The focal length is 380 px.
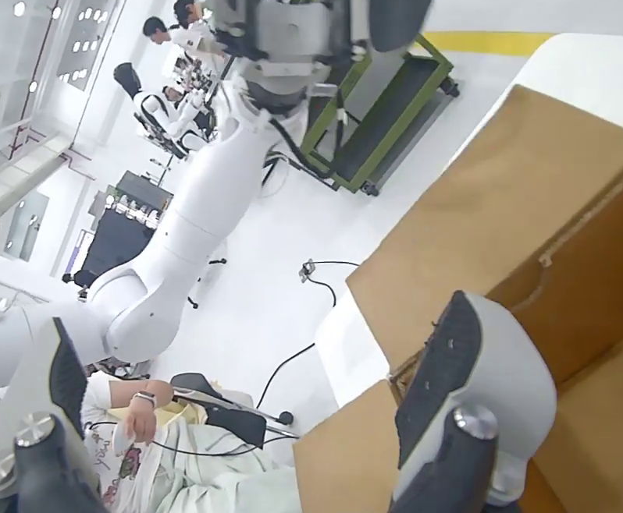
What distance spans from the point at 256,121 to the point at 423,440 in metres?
0.354

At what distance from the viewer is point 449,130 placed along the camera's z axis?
1.677 m

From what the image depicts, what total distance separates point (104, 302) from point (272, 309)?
5.805 ft

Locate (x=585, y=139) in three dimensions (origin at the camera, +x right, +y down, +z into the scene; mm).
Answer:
(181, -77, 269)

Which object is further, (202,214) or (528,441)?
(202,214)

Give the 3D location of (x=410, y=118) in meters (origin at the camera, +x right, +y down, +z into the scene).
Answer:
(0.419, -0.605, 1.756)

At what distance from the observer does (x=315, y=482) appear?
0.308 m

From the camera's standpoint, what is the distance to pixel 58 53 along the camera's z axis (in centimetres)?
533.3

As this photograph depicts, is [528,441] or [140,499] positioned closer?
[528,441]

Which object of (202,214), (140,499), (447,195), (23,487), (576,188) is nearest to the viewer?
(23,487)

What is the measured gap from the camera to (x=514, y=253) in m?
0.281

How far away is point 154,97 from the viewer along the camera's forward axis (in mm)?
2890

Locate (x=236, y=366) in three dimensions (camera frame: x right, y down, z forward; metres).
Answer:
(-0.480, 0.675, 2.203)

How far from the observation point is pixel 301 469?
1.068ft

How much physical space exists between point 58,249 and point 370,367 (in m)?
5.952

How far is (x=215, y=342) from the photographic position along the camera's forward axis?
259.5cm

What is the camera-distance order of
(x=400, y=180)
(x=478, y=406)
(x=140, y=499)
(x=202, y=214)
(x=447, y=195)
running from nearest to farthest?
(x=478, y=406)
(x=447, y=195)
(x=202, y=214)
(x=140, y=499)
(x=400, y=180)

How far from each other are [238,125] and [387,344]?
26.9cm

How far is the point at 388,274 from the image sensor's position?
0.364 m

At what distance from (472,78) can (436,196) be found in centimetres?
162.3

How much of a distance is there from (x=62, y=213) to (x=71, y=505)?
6425 mm

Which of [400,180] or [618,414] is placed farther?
[400,180]

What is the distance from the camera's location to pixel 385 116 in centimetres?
185.7
